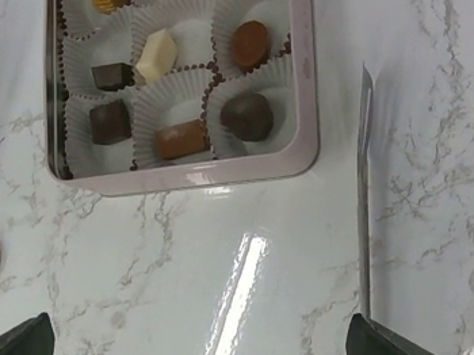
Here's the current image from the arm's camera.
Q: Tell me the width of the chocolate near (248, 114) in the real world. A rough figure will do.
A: Around 3 cm.
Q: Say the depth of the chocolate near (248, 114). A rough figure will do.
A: Around 34 cm.
